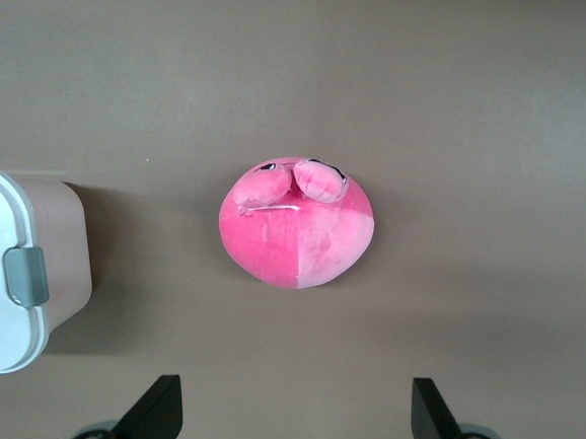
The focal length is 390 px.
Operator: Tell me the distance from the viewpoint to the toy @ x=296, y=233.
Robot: 40.5 centimeters
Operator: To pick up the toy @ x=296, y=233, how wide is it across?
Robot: 15.6 centimeters
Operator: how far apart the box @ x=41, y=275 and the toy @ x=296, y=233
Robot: 27.7 centimeters
